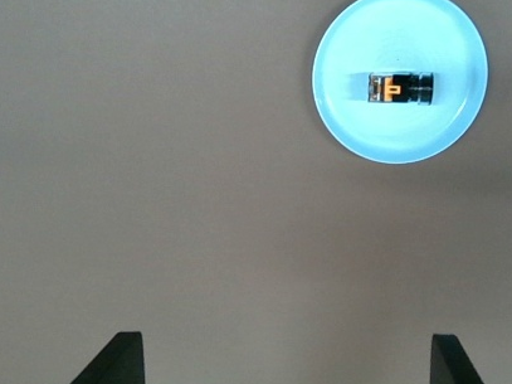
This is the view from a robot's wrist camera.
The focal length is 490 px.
Q1. the switch at (x=400, y=90) relative to the jaws, all three axes please
A. left: 9.4 cm, up: 12.1 cm and forward: 35.0 cm B. right: 9.4 cm, down: 12.1 cm and forward: 35.0 cm C. left: 9.4 cm, down: 12.1 cm and forward: 35.0 cm D. right: 9.4 cm, up: 12.1 cm and forward: 35.0 cm
A1. D.

